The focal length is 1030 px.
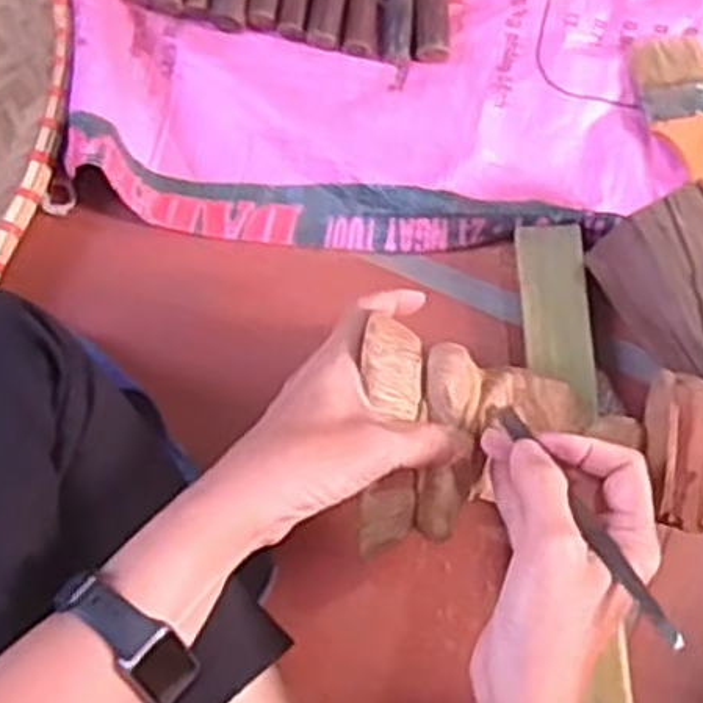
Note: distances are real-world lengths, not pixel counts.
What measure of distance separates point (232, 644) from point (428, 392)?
0.153 metres

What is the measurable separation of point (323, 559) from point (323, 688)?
0.069 meters

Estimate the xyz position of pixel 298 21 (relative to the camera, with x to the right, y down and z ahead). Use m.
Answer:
(-0.032, -0.207, 0.657)

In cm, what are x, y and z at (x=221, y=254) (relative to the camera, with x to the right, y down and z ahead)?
(-7.6, -5.8, 62.3)

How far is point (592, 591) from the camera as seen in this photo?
1.396 ft

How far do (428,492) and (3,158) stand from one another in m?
0.329

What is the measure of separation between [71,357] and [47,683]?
0.148 m

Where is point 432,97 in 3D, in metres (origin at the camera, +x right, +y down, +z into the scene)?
(0.051, -0.157, 0.639)

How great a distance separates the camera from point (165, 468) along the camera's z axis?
0.491 m

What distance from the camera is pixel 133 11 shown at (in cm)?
66.9

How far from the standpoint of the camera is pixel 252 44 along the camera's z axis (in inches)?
25.86

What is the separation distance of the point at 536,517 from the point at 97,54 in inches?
14.97

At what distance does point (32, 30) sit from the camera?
657 millimetres

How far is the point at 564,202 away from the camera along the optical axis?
61.3 centimetres

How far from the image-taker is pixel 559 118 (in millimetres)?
638

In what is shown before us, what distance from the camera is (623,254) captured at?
0.545 meters

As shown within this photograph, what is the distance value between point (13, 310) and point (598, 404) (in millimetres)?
308

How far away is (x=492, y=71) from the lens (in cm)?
64.4
